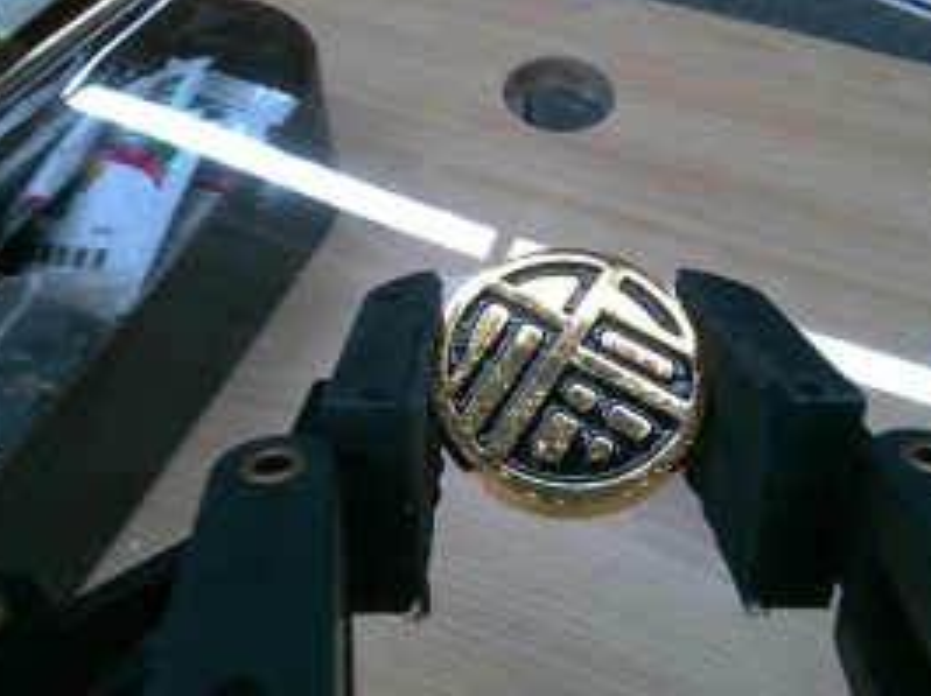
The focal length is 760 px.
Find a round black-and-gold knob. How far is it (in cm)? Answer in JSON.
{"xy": [568, 386], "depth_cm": 8.9}
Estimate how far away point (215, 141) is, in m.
0.245
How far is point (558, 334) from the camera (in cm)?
9.2
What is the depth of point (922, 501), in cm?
6.2
